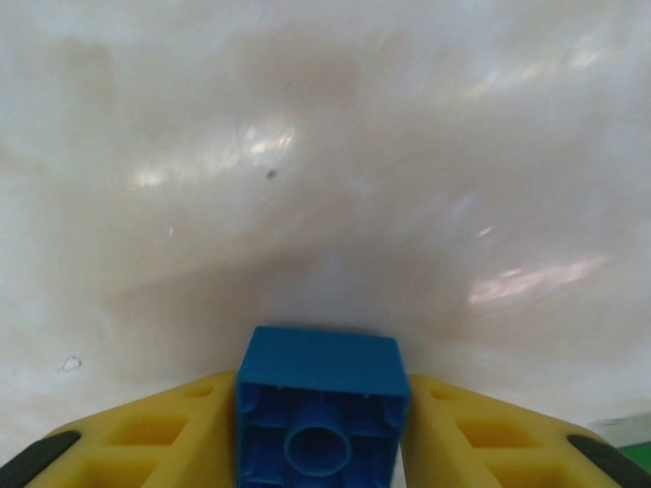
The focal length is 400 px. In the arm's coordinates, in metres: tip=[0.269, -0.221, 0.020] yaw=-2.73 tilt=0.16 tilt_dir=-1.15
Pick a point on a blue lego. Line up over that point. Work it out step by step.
Blue lego: at (323, 395)
Spot straight below the gripper: (322, 393)
Offset right in the image ≈ 0.000 m
Offset up in the image ≈ 0.009 m
Image right, in the arm's axes = (cos(yaw), sin(yaw)) = (cos(-2.73), sin(-2.73)) = (-0.916, -0.400)
Image up, in the arm's axes = (-sin(yaw), cos(yaw)) = (0.400, -0.916)
Move = offset right * image right + offset up * image up = 0.000 * (-0.916, -0.400) + 0.009 * (0.400, -0.916) = (0.004, -0.008) m
Goal = tip + move = (0.269, -0.221) + (0.004, -0.008) = (0.273, -0.229) m
Distance to move = sqrt(0.004^2 + (-0.008)^2) = 0.009 m
Lined up already (within 0.02 m)? 0.009 < 0.02, so yes
